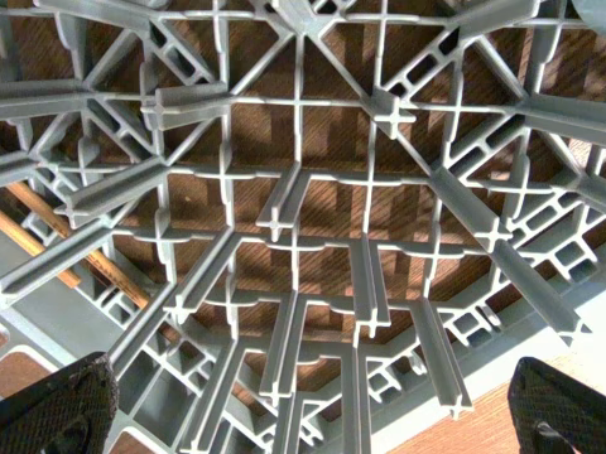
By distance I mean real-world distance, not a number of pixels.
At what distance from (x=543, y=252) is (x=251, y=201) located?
0.534 ft

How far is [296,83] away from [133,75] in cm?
8.9

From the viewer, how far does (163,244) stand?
237 mm

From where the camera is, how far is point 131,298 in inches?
9.59

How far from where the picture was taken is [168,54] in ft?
0.664

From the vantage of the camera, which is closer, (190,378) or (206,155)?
(206,155)

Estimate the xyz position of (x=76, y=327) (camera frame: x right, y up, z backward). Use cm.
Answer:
(-13.3, -5.9, -24.1)

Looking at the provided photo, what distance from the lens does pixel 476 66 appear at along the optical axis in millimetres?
199

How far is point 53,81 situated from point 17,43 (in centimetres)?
4.3

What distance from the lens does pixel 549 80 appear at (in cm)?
20.3

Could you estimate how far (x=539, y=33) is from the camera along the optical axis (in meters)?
0.188

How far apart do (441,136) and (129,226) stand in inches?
7.21

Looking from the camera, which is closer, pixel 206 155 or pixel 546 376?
pixel 546 376

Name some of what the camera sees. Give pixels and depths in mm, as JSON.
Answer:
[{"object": "wooden chopstick", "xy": [27, 194], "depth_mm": 226}]

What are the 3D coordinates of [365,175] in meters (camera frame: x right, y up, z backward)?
(0.033, 0.027, -0.217)

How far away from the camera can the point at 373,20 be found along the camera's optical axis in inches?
7.28

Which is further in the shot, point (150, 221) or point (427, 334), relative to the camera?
point (150, 221)

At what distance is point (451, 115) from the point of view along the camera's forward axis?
0.642 feet
